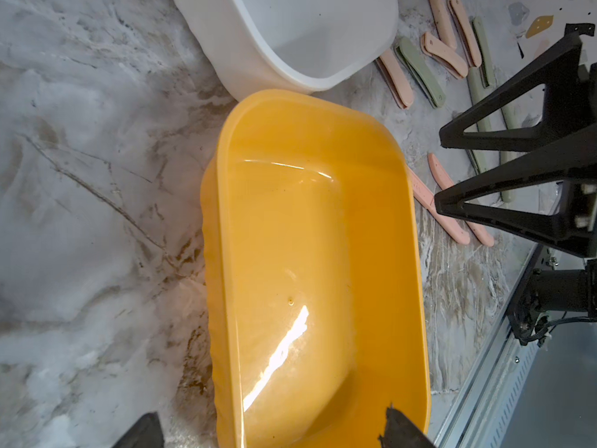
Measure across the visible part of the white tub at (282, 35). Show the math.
True span ≈ 14.2 cm
Edge pixels: (199, 41), (391, 41)
Span in pixels = 391 − 199 = 192 px
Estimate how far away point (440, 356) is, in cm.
35.3
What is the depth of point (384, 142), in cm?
22.0
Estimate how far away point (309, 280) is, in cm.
24.5
